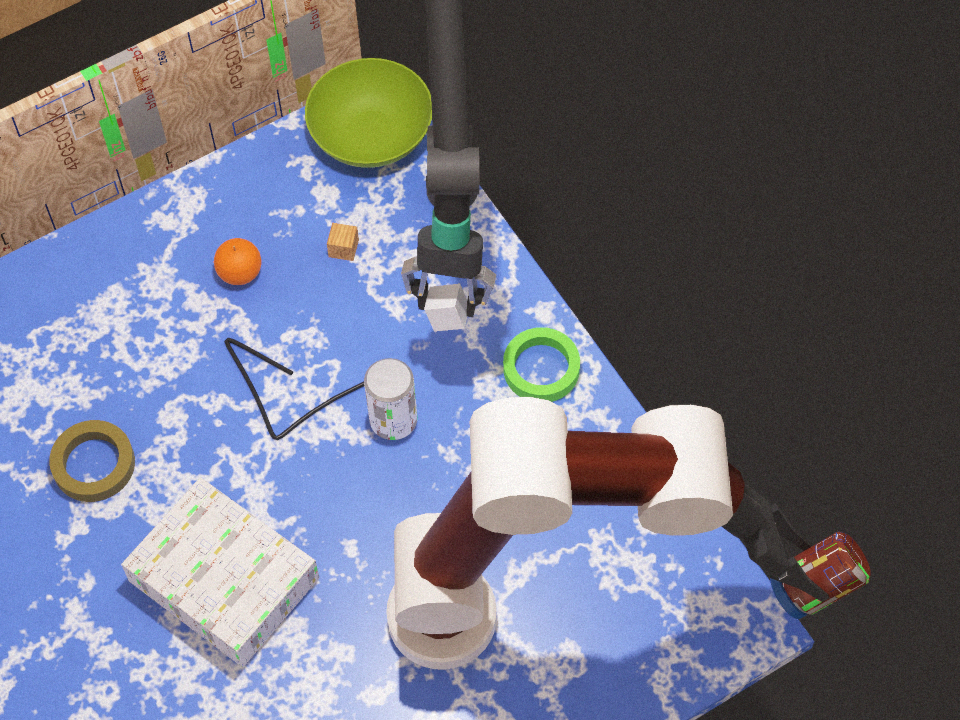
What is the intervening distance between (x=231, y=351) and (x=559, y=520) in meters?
0.77

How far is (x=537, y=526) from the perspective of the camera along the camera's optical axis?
2186mm

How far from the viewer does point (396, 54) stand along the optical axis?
13.350 feet

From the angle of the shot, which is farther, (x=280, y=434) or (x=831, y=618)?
(x=831, y=618)

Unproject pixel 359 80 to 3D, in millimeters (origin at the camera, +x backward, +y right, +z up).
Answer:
(-2963, -180, 418)

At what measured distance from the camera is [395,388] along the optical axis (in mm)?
2612

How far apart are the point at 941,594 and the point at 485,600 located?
4.051 ft

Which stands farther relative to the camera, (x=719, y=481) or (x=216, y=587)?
(x=216, y=587)

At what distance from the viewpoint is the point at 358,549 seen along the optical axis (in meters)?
2.64

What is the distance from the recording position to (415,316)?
2.80 metres

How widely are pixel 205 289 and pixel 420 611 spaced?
26.42 inches

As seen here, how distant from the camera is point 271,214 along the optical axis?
2.89 meters

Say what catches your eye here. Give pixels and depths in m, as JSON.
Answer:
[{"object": "bowl", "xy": [368, 112], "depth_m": 2.967}]

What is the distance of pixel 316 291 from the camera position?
282.6 centimetres

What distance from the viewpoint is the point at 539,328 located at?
9.067 feet

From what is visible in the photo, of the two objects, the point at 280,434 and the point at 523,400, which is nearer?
the point at 523,400

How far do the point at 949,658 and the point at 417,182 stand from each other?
1.30m

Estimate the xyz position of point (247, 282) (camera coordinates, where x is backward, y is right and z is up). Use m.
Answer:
(-2.810, -0.330, 0.110)
